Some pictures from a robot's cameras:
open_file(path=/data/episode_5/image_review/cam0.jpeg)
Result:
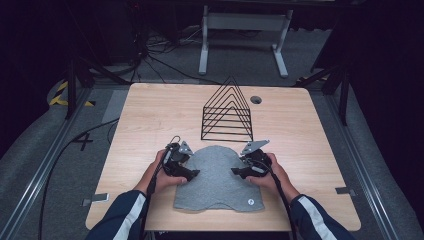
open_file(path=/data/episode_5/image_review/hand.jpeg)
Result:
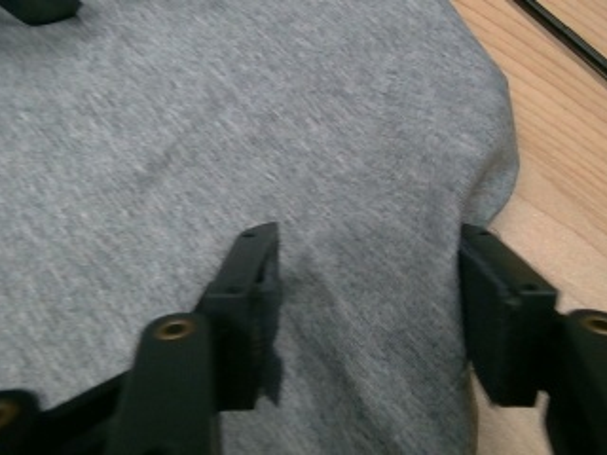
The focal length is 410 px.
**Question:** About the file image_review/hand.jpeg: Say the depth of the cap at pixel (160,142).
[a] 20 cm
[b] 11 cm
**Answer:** b

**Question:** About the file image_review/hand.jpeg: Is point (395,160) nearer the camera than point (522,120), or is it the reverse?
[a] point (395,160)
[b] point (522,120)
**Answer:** a

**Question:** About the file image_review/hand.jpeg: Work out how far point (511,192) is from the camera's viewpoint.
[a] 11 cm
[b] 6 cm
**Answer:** a

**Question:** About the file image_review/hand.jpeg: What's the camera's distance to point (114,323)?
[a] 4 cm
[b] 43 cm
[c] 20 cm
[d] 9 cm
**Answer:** d

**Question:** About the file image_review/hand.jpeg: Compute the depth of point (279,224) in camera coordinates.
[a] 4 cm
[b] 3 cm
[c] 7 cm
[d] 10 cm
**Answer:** d

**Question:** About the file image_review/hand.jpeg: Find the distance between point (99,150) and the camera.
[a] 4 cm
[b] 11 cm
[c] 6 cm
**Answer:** b

